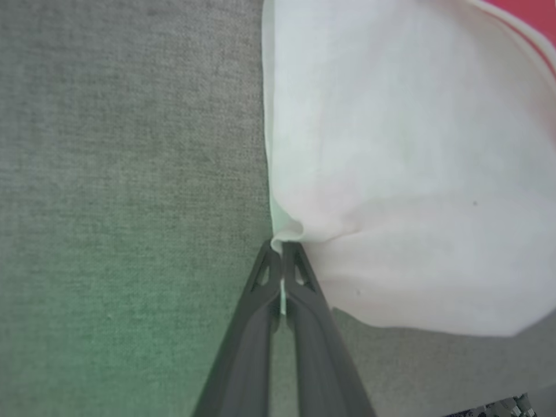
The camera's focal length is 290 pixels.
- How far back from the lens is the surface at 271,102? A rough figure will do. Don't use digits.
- ten centimetres
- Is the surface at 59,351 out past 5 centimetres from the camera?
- yes
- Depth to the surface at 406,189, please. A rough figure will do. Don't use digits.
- twelve centimetres
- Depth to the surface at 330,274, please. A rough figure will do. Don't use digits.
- eleven centimetres
